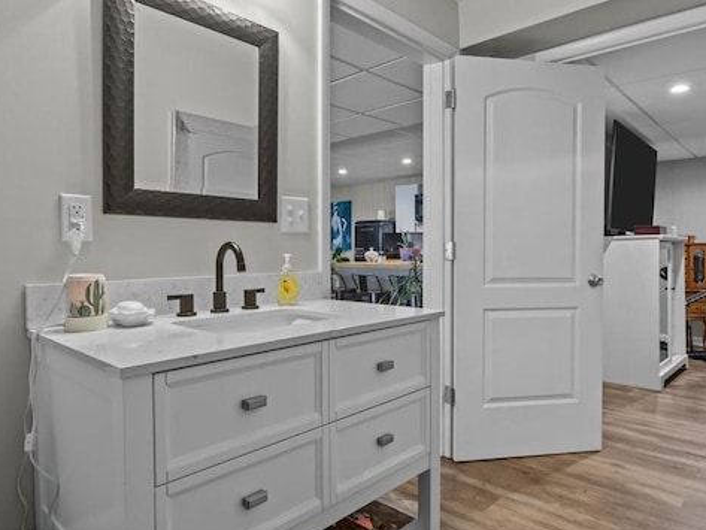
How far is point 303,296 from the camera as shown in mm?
1868

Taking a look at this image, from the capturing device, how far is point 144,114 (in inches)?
57.0

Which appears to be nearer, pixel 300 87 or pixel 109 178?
pixel 109 178

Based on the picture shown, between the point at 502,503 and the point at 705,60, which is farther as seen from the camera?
the point at 705,60

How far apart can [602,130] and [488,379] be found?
1.41 metres

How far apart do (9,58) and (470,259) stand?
1938mm

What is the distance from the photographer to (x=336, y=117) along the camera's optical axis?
4.80 metres

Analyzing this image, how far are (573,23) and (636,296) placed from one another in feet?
8.03

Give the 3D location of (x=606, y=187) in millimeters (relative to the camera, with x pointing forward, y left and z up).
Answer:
(3996, -2038, 624)

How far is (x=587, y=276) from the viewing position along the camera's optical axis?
8.41ft

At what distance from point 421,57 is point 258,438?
2.11 m

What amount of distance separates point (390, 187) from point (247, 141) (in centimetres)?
738

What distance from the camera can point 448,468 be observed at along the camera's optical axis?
2.45 meters

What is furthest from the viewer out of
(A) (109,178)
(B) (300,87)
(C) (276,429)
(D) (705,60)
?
(D) (705,60)

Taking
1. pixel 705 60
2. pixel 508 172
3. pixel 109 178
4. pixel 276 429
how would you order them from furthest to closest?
pixel 705 60 → pixel 508 172 → pixel 109 178 → pixel 276 429

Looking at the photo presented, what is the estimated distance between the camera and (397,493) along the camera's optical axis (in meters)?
2.22

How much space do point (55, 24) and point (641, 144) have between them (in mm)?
4669

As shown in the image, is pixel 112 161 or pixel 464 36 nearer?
pixel 112 161

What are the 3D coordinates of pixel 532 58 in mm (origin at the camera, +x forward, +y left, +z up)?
(2690, -966, 1110)

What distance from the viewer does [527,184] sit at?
2.51 meters

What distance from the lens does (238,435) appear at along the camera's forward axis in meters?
1.02

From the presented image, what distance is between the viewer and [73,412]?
3.45 feet

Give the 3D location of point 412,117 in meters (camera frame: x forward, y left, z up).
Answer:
(4.83, -0.57, 1.41)
